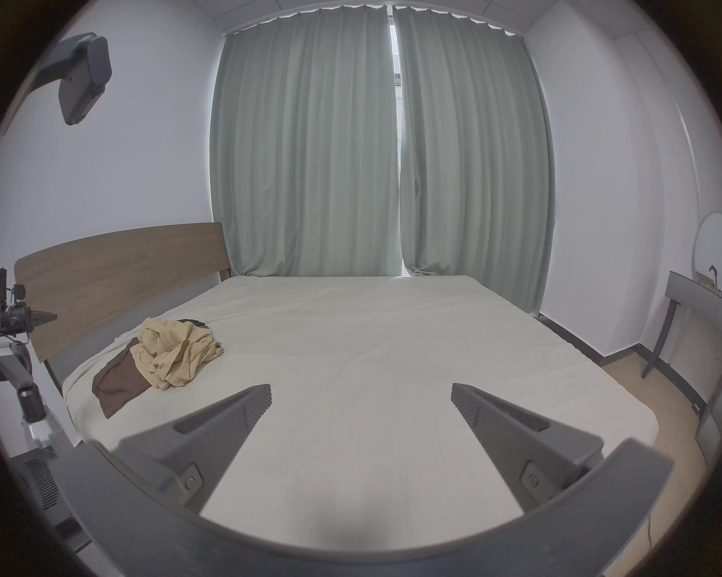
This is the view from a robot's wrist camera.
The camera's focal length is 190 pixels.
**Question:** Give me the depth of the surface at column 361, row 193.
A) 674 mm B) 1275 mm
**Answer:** B) 1275 mm

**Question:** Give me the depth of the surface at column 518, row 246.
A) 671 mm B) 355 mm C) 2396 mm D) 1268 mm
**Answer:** D) 1268 mm

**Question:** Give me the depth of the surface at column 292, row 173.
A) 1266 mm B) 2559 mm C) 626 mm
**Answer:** A) 1266 mm

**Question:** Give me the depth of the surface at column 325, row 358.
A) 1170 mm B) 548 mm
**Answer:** B) 548 mm

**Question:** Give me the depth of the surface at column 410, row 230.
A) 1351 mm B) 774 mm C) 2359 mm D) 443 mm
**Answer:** A) 1351 mm

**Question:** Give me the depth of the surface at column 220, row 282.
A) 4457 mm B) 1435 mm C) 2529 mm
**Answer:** B) 1435 mm

